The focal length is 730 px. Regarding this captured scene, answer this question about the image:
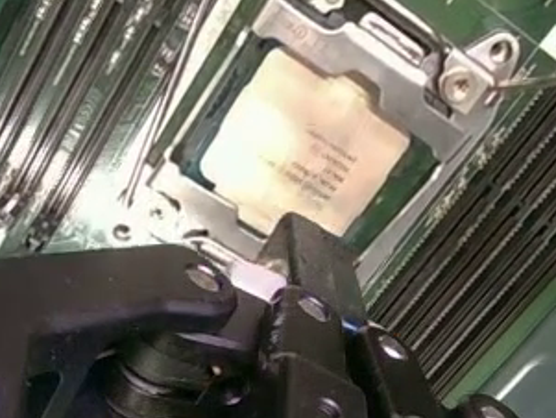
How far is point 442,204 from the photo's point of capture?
204 millimetres

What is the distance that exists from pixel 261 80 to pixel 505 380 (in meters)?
0.118

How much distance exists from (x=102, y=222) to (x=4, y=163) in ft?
0.098

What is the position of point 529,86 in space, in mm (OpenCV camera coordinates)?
(65, -31, 196)

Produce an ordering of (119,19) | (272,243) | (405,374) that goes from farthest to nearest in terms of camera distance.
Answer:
(119,19), (272,243), (405,374)

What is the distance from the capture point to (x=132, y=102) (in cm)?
19.2

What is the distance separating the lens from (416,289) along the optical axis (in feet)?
0.699

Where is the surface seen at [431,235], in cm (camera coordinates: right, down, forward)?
(4.3, 0.8, 20.7)

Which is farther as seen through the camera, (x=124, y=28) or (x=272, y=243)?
(x=124, y=28)

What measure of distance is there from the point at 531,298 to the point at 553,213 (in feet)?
0.088

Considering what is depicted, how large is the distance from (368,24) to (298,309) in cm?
8.8

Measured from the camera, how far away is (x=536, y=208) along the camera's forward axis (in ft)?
0.678

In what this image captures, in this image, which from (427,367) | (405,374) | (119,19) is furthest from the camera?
(427,367)

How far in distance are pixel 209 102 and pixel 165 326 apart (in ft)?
0.324

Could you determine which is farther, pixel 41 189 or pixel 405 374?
pixel 41 189

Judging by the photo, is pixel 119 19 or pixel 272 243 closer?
pixel 272 243

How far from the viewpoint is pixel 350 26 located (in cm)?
18.4

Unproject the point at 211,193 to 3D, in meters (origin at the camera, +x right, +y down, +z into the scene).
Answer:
(-0.018, -0.004, 0.195)

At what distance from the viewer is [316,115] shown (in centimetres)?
18.9

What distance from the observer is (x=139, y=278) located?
0.103 m

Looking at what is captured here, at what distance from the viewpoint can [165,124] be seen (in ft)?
0.632

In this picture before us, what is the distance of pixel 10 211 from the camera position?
193 mm
